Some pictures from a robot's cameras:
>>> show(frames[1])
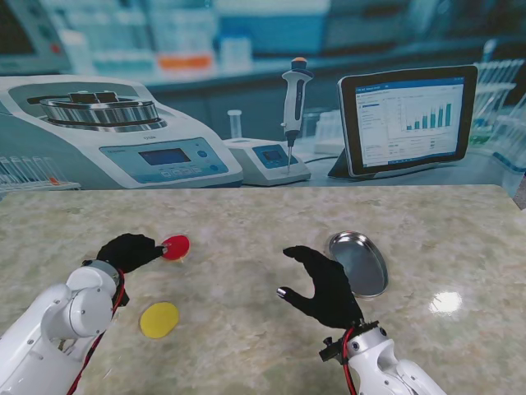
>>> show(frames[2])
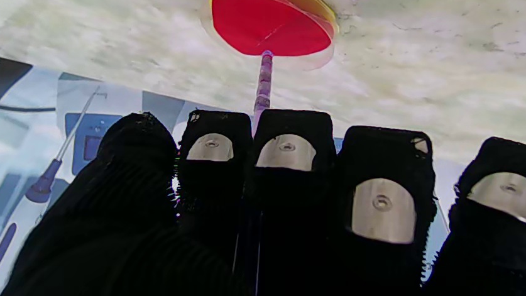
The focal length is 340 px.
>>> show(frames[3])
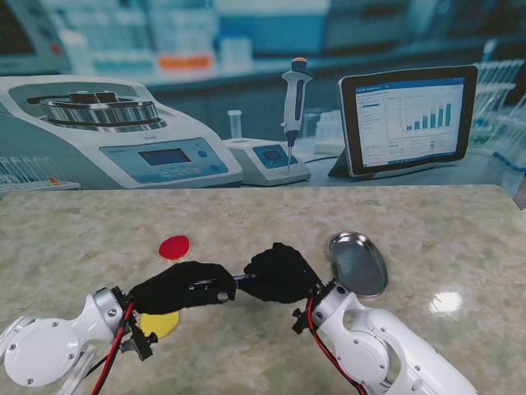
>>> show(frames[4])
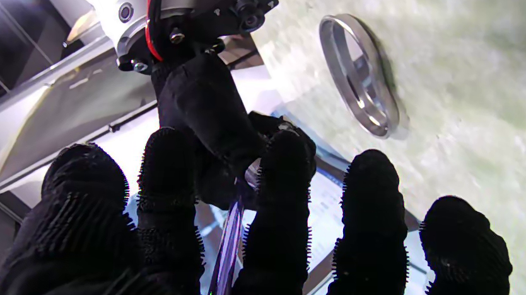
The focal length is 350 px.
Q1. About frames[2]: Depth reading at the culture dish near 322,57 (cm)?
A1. Somewhere near 24.6 cm.

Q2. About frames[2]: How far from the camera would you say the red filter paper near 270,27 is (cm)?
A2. I'd say 20.7 cm.

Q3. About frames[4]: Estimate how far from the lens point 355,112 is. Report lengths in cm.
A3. 56.6 cm or so.

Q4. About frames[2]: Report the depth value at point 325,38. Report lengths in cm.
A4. It's 20.4 cm away.

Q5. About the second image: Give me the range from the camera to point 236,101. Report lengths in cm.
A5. That's 40.9 cm.

